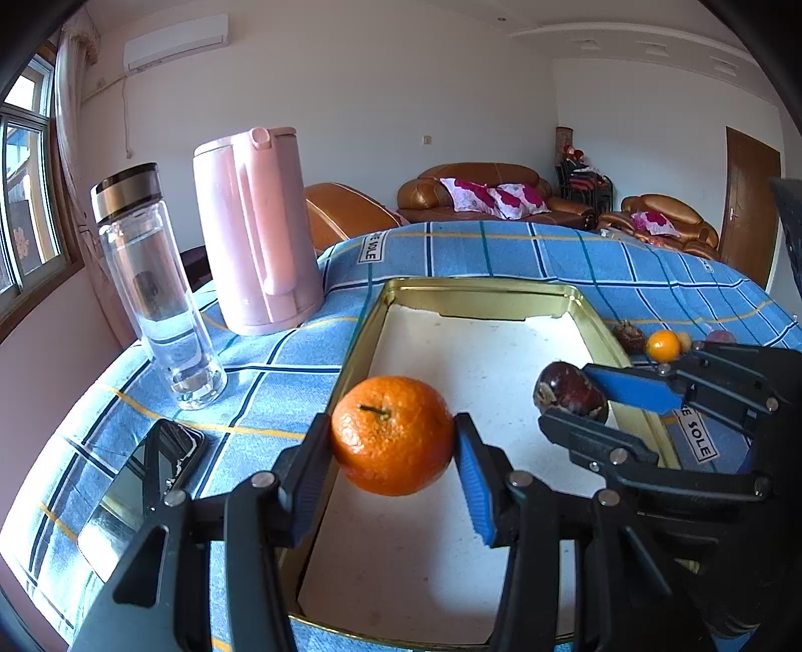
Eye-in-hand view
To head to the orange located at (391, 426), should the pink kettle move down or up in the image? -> down
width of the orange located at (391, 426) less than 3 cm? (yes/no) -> no
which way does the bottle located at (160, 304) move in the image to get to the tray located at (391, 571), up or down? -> down
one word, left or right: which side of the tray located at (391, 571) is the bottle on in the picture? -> left
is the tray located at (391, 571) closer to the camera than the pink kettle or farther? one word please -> closer
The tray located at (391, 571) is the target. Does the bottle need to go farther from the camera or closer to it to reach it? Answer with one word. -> closer
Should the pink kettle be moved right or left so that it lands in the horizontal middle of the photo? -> right
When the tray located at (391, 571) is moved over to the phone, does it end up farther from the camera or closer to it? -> farther
